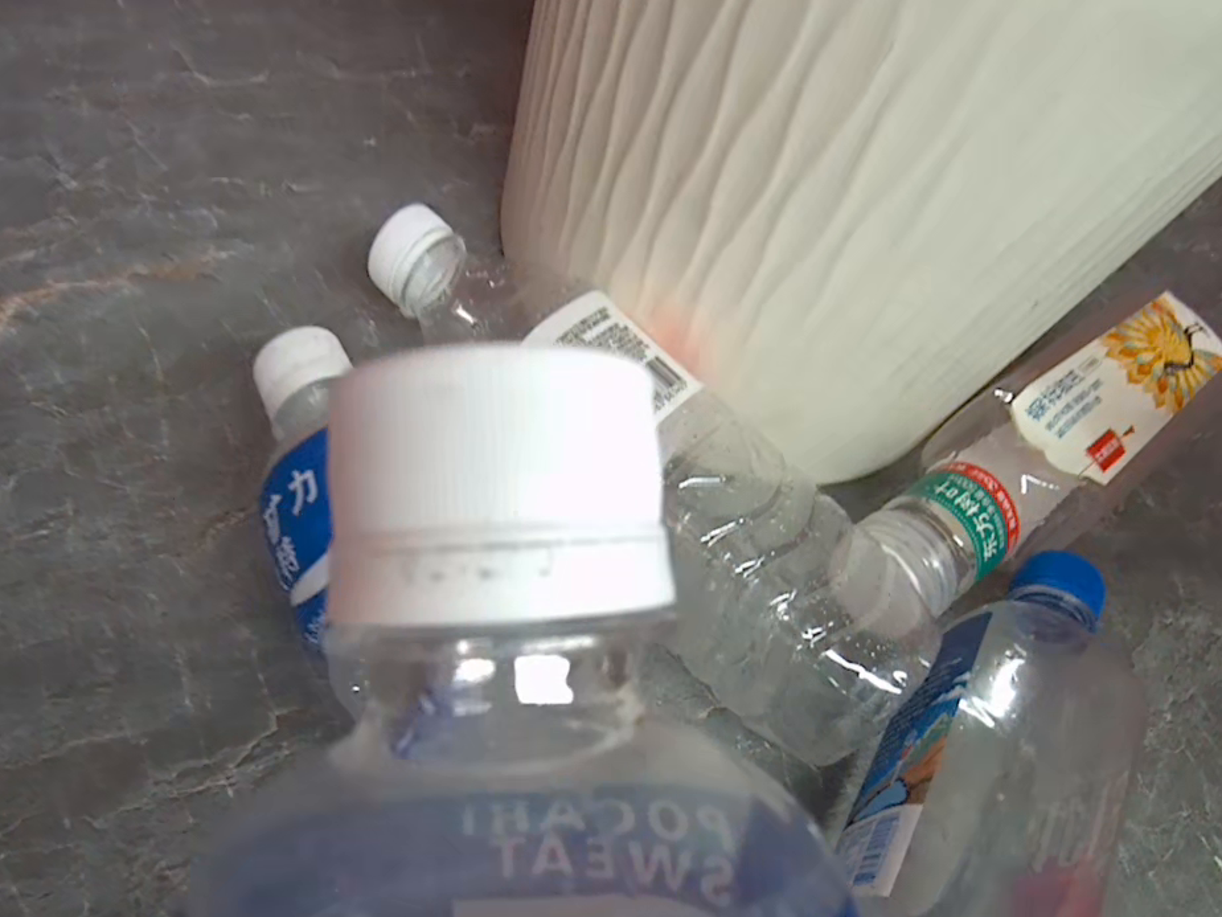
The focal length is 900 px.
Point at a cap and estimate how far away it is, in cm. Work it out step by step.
Location: (492, 449)
Opposite edges: (331, 492), (661, 478)
Span in pixels = √((661 − 331)² + (492 − 478)²) = 330 px
Actual span ≈ 2.9 cm
Distance from the camera = focal length × actual span / span in pixels = 900 × 2.9 / 330 = 7.9 cm
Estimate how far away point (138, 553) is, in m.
0.283
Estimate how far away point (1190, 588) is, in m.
0.399
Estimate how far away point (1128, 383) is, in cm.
34.4
